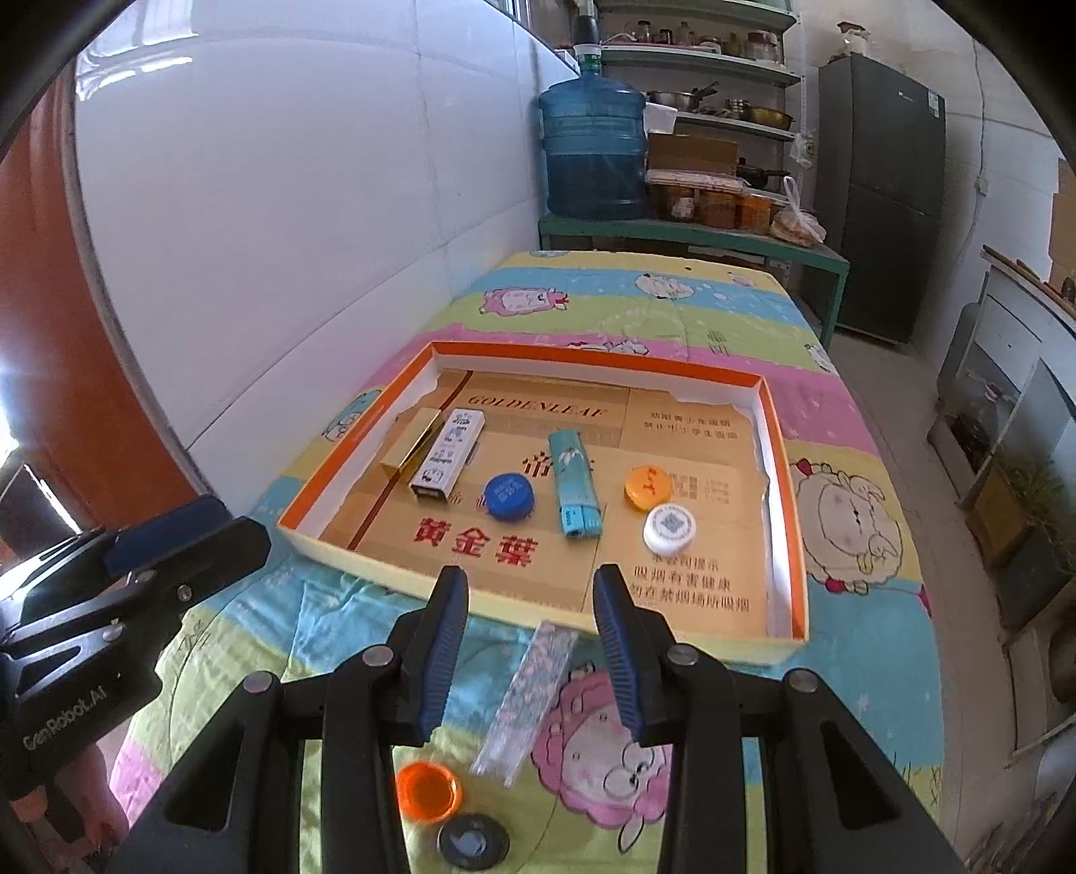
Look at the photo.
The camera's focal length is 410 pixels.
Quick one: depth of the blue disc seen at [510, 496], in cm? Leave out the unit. 24.9
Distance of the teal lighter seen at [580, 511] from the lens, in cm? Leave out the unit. 23.8
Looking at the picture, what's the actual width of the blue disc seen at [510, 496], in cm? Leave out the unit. 2.9
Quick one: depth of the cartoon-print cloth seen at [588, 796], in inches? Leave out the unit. 5.5
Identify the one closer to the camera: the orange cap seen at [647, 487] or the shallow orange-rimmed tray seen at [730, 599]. shallow orange-rimmed tray
